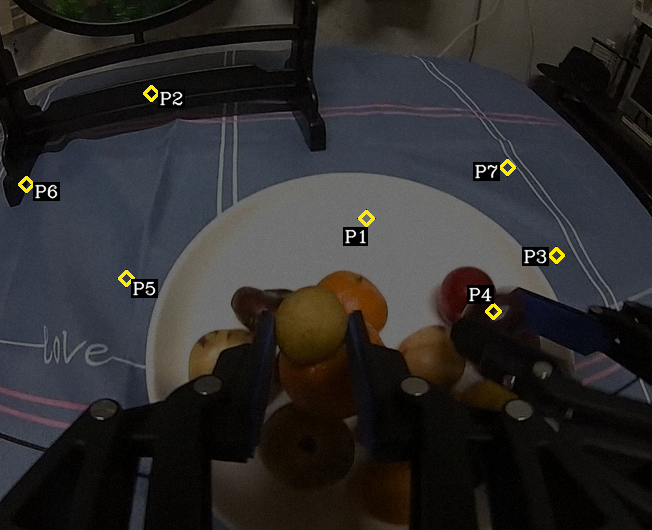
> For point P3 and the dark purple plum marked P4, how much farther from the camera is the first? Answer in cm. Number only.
12.8
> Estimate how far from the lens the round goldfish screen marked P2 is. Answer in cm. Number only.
29.8
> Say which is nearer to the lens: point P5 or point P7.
point P5
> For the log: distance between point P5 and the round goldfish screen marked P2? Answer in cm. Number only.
21.1
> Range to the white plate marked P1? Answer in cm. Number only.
25.3
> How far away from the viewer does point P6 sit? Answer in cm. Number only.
26.5
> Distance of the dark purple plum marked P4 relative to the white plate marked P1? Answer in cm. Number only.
13.6
